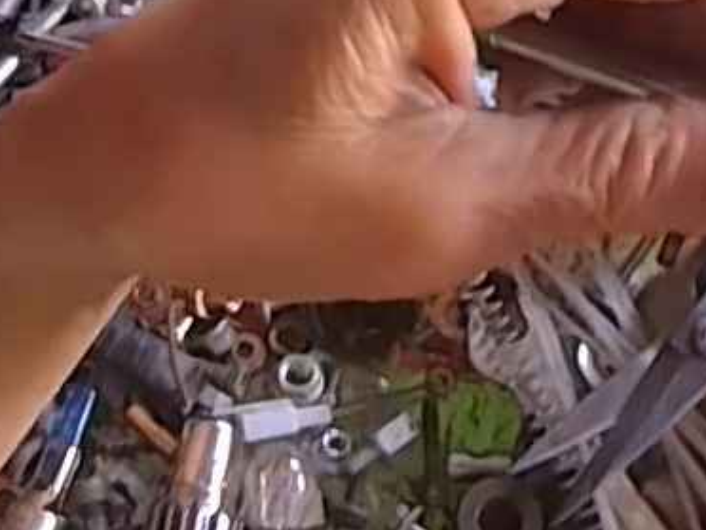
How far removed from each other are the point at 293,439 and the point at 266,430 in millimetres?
11

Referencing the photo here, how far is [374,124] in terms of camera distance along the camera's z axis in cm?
17.0

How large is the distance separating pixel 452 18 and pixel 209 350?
249 mm

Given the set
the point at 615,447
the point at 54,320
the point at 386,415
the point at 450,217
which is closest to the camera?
the point at 450,217

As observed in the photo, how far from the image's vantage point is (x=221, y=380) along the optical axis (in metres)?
0.392

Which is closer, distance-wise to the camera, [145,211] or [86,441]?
[145,211]

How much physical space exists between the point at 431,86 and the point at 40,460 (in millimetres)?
255

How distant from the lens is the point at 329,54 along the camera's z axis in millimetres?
161

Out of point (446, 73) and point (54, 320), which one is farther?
point (54, 320)

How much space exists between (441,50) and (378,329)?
0.238 metres

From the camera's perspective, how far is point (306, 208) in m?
0.169

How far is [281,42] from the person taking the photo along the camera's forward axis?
0.163 meters

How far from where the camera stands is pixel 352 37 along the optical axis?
160 mm

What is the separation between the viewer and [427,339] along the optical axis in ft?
1.340

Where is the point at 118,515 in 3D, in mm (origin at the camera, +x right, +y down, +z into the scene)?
(-78, 83, 386)

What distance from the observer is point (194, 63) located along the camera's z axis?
17.0 centimetres

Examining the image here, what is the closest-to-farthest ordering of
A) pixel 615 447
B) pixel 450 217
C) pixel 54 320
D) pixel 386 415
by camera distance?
pixel 450 217 → pixel 54 320 → pixel 615 447 → pixel 386 415

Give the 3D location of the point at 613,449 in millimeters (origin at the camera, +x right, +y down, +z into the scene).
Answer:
(74, 52, 334)

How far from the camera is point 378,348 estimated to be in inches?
15.72

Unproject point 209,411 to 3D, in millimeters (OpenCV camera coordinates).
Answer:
(-47, 48, 383)

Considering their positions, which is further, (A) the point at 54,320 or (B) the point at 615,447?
(B) the point at 615,447

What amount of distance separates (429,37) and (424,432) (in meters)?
0.250

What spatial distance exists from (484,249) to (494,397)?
0.790ft
